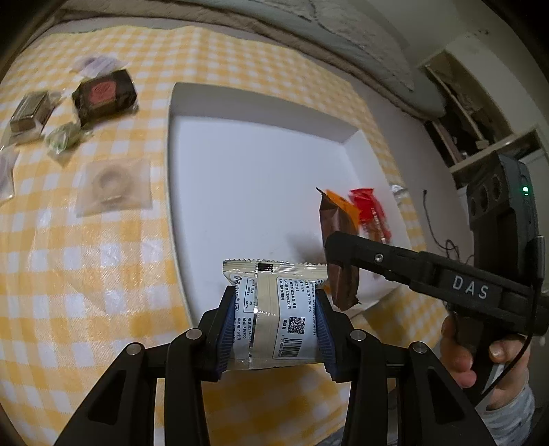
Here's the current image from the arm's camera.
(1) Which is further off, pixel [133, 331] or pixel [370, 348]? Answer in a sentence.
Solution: Comparing how far pixel [133, 331] and pixel [370, 348] are from the camera, the farther is pixel [133, 331].
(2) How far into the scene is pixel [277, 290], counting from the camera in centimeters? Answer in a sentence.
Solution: Seen from the camera, pixel [277, 290] lies at a depth of 10.5 cm.
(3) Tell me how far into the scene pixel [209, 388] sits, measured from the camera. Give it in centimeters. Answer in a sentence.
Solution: The z-distance from the camera to pixel [209, 388] is 14.8 cm.
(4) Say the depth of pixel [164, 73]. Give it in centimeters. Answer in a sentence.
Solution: Pixel [164, 73] is at a depth of 21.2 cm.
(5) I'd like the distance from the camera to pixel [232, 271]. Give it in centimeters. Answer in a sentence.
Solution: Along the camera's viewing axis, pixel [232, 271] is 11.8 cm out.
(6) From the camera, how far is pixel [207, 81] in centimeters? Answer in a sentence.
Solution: The z-distance from the camera to pixel [207, 81] is 23.9 cm.
